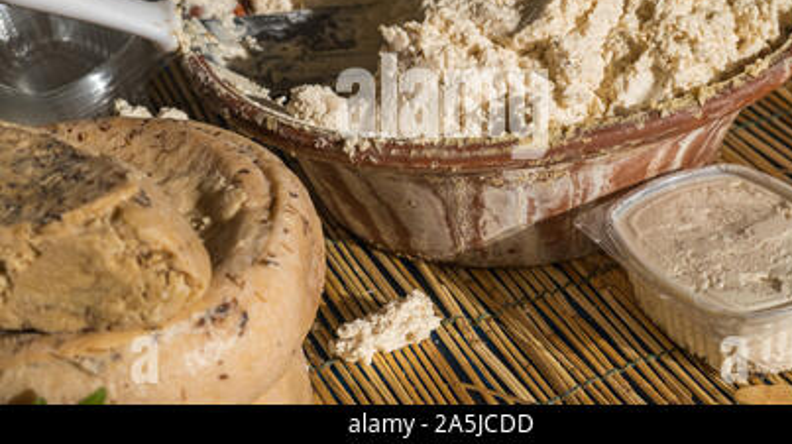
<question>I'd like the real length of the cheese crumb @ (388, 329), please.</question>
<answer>0.046 m</answer>
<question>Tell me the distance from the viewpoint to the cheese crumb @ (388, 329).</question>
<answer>0.642 m</answer>
